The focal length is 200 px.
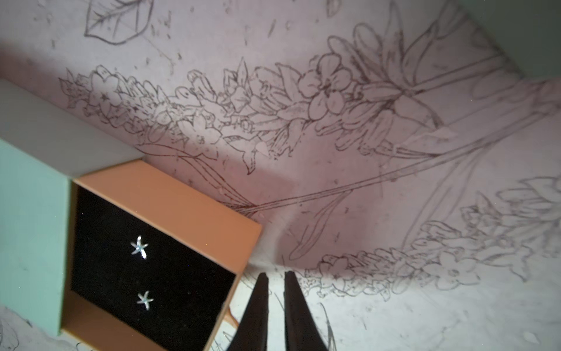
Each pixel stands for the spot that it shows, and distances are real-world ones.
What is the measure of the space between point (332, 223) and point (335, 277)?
29mm

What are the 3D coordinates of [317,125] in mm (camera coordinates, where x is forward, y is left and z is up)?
(85, -18, 19)

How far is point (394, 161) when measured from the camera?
0.272 feet

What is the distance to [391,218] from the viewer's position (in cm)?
8.9

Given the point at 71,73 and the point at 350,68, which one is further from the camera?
the point at 71,73

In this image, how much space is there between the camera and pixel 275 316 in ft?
0.39

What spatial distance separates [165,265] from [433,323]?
0.444 feet

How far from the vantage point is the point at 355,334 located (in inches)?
4.32

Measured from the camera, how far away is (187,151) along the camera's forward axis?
100 mm

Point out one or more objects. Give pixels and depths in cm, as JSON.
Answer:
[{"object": "tan drawer", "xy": [169, 194], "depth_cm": 8.9}]

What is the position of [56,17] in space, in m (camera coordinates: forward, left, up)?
(0.094, 0.105, 0.069)

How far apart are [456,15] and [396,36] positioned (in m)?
0.02

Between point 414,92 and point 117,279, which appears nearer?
point 414,92

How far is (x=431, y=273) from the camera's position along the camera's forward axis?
9.3cm

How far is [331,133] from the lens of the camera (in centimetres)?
8.4

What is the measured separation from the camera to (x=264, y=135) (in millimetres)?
90

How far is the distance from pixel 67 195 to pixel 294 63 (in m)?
0.10
